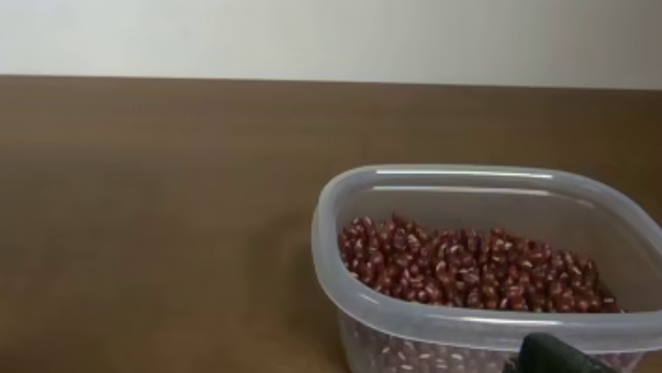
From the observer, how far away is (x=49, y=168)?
0.452m

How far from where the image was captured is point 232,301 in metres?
0.354

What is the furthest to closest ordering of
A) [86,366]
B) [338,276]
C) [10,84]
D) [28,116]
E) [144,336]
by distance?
[10,84], [28,116], [144,336], [86,366], [338,276]

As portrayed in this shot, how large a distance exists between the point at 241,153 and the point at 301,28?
0.173 metres

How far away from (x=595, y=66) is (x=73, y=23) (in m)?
0.527

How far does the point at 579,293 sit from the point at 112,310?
24.4cm

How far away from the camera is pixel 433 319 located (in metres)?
0.254

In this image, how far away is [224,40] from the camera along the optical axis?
1.965 ft

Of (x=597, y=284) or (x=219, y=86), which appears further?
(x=219, y=86)

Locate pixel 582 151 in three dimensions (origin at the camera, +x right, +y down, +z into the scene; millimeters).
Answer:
(203, -30, 538)

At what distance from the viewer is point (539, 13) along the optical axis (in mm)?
610

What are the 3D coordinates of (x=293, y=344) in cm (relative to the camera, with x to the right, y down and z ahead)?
(-2.1, 8.4, 33.2)

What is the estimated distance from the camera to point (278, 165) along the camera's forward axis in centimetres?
48.6

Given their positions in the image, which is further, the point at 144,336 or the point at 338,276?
the point at 144,336

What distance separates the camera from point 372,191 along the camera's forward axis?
33.9cm

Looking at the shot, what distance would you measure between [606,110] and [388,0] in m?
0.228

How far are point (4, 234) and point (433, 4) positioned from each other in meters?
0.436

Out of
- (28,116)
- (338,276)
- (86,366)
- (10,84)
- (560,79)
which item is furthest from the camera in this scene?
(560,79)

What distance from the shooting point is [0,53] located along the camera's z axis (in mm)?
586

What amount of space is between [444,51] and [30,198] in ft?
1.366

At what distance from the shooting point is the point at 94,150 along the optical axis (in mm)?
480

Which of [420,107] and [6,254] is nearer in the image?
[6,254]

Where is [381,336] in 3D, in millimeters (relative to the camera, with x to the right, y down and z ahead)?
(20, 63, 268)
